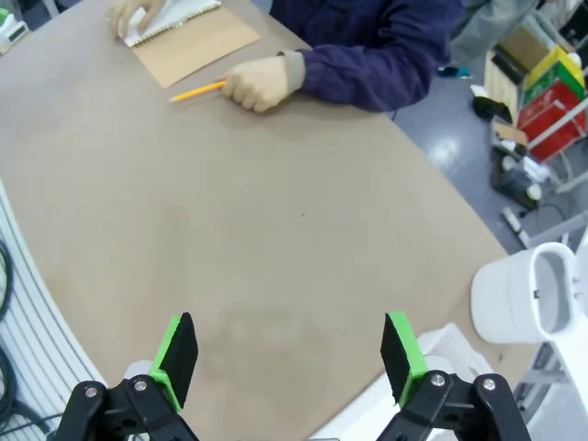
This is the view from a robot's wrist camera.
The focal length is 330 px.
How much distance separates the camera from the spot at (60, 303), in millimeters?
378
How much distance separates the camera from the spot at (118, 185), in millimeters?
438
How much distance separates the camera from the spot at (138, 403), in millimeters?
79
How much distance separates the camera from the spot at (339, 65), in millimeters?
457
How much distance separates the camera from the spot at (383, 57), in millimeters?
487
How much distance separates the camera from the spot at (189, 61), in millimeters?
516
